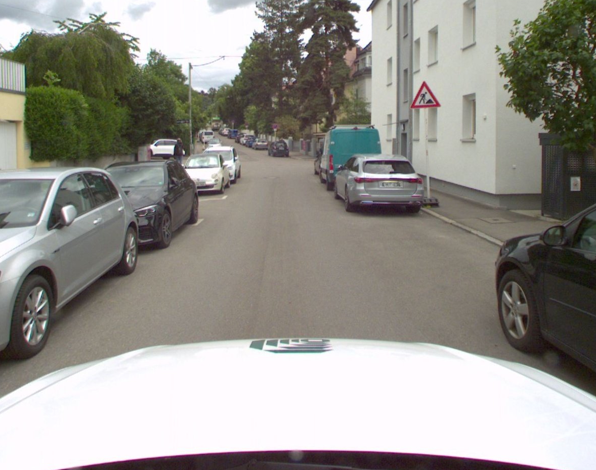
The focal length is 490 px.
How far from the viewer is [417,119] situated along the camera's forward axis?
19829 millimetres

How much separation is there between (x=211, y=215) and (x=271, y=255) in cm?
527

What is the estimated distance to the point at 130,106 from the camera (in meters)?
21.7

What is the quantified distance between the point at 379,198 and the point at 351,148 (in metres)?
6.25

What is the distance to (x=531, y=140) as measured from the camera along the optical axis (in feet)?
40.7

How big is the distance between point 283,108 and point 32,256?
6425cm

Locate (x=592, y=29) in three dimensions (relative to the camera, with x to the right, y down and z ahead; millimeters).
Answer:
(5452, -3752, 8754)

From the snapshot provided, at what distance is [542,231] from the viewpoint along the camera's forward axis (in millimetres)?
3490

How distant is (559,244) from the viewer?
11.6 ft

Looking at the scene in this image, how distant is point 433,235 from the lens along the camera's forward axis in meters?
9.33

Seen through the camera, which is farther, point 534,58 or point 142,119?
point 142,119

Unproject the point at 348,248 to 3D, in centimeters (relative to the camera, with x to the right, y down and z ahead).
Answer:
(79, 19, 795)

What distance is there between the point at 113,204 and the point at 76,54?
1372cm

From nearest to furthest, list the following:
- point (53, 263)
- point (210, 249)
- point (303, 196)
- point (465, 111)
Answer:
point (53, 263) → point (210, 249) → point (465, 111) → point (303, 196)

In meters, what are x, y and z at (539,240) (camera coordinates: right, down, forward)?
(1.65, 0.02, 3.47)

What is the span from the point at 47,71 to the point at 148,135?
25.8 ft

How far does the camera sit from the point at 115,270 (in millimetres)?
6416

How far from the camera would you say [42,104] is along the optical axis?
14789 millimetres

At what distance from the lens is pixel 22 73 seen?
1451 centimetres

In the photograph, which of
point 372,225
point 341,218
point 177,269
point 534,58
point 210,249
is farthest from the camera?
point 341,218

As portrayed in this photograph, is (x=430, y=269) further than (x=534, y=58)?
No

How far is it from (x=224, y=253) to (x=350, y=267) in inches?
80.0

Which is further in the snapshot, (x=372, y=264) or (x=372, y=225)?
(x=372, y=225)
